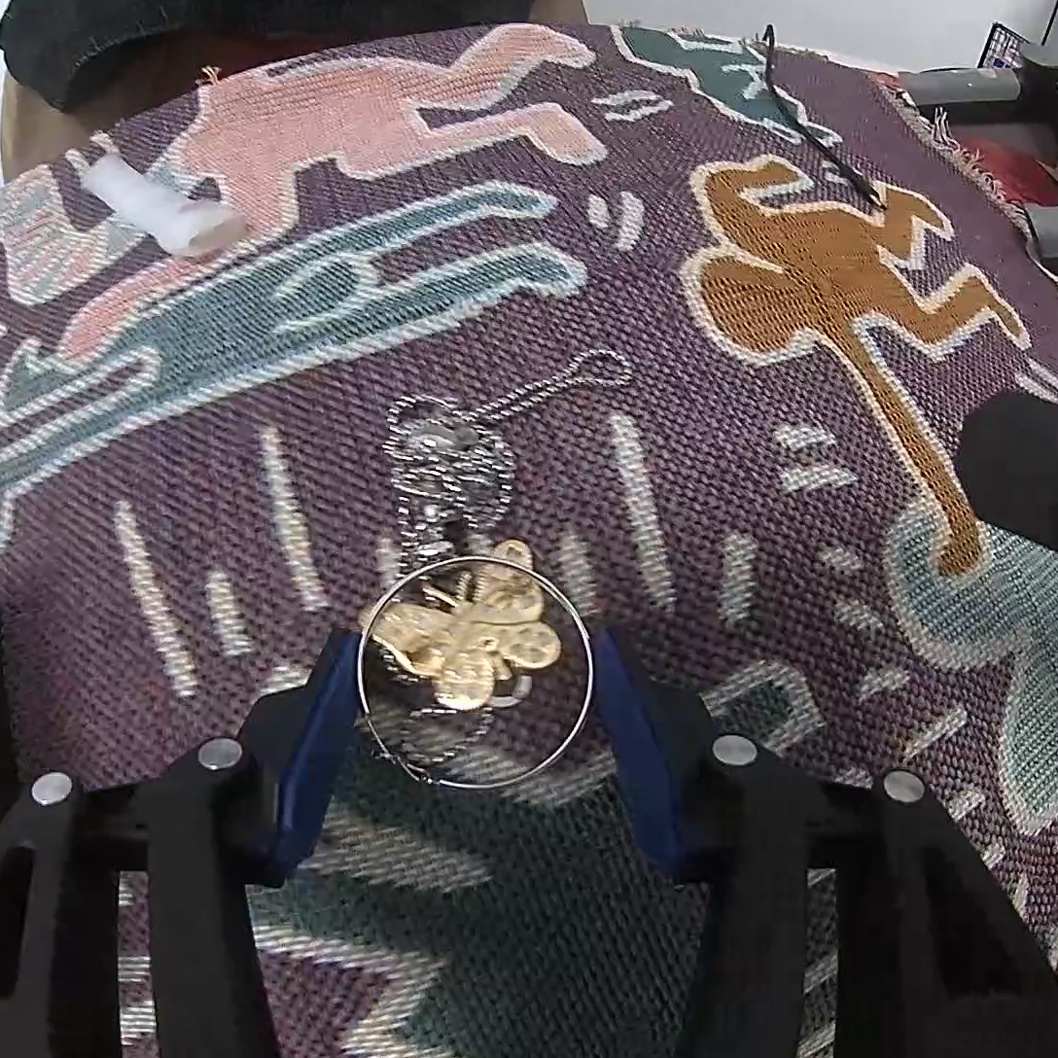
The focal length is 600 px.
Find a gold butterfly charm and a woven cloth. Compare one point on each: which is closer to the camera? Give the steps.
Gold butterfly charm: at (465, 646), depth: about 12.6 cm
Woven cloth: at (124, 440), depth: about 15.9 cm
Comparison: 12.6 < 15.9
Closer: gold butterfly charm
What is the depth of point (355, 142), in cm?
23.0
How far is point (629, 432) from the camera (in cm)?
15.6
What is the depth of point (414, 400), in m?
0.162
